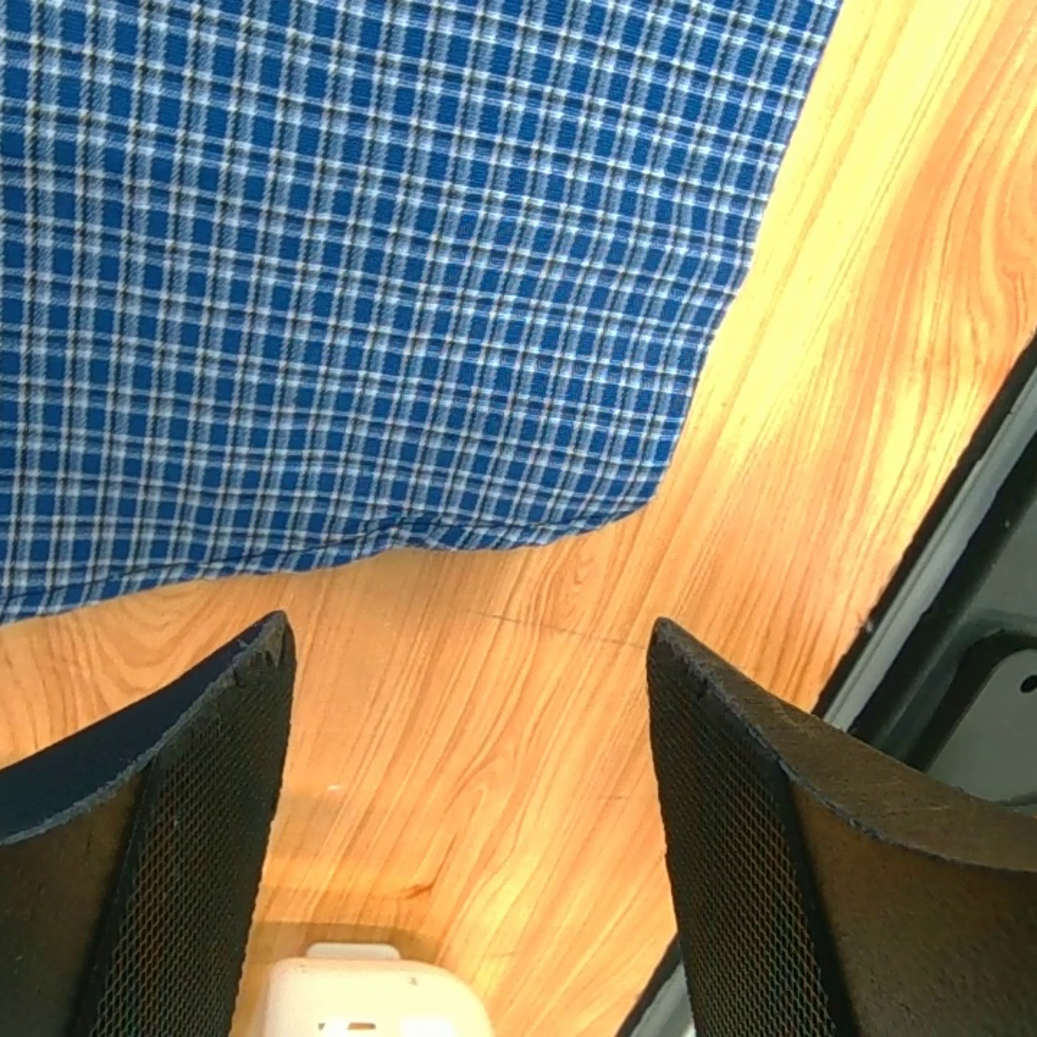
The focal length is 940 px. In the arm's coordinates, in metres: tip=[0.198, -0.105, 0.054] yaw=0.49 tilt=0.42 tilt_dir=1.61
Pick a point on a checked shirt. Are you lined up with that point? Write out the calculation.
Checked shirt: at (81, 283)
Spot straight below the gripper: (425, 507)
Offset right in the image ≈ -0.059 m
Offset up in the image ≈ 0.049 m
Image right, in the arm's axes = (cos(yaw), sin(yaw)) = (cos(0.49), sin(0.49)) = (0.882, 0.471)
Image up, in the arm's axes = (-sin(yaw), cos(yaw)) = (-0.471, 0.882)
Move = offset right × image right + offset up × image up = -0.059 × (0.882, 0.471) + 0.049 × (-0.471, 0.882) = (-0.075, 0.015) m
Goal = tip + move = (0.198, -0.105) + (-0.075, 0.015) = (0.123, -0.090) m
Length of the move = √((-0.075)² + 0.015²) = 0.076 m
Lined up (within 0.02 m)? 0.076 ≥ 0.02, so no
